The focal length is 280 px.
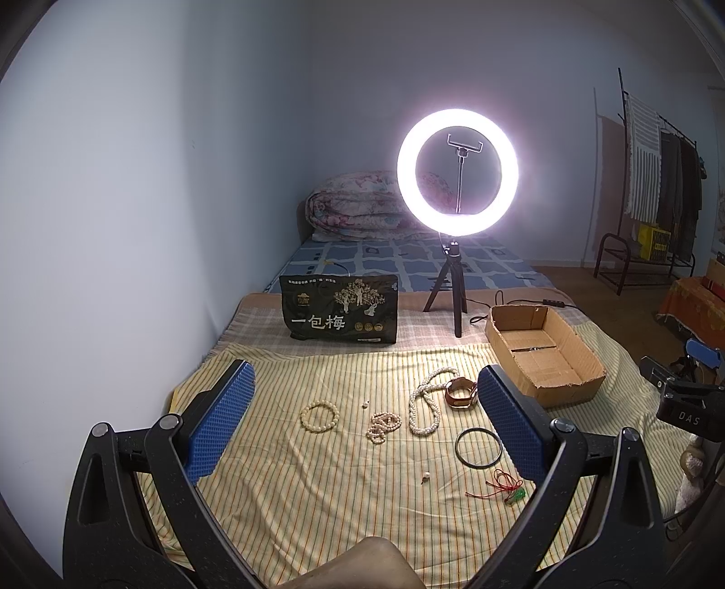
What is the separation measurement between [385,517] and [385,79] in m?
1.944

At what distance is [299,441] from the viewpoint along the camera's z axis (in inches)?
13.75

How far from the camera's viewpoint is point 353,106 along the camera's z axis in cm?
149.1

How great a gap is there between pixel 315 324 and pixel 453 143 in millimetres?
456

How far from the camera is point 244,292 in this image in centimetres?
74.2

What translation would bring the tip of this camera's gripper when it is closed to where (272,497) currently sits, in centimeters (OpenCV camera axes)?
(-11.3, 22.9, 13.2)

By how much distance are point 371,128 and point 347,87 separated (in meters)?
0.327

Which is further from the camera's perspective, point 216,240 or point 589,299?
point 589,299

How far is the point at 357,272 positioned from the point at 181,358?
2.142 feet

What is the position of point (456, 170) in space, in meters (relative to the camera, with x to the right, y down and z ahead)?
(0.608, -0.754, 1.646)

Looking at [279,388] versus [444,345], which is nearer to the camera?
[279,388]

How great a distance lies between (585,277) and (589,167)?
89.5 centimetres

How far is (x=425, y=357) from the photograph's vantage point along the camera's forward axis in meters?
0.518

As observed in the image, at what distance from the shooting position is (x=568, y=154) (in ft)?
4.983

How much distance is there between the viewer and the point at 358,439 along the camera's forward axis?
35.5 centimetres

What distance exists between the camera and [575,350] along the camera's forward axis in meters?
0.430

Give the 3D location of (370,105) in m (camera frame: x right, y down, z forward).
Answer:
(0.047, -1.123, 1.483)

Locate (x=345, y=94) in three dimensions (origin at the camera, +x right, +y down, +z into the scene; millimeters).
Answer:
(-106, -1206, 1455)

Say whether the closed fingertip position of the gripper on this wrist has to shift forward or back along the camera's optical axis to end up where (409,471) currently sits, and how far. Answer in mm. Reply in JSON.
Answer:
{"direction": "forward", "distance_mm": 173}

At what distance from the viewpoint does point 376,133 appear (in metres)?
1.560

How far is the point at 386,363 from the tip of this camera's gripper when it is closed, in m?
0.398

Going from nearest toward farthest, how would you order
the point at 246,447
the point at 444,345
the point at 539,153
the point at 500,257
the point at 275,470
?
1. the point at 275,470
2. the point at 246,447
3. the point at 444,345
4. the point at 500,257
5. the point at 539,153

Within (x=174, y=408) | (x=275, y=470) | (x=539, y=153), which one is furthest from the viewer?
(x=539, y=153)

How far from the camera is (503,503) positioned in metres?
0.234

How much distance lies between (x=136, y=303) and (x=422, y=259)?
97.4cm

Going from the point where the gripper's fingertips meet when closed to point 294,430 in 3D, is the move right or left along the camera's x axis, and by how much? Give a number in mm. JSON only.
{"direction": "left", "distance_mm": 101}
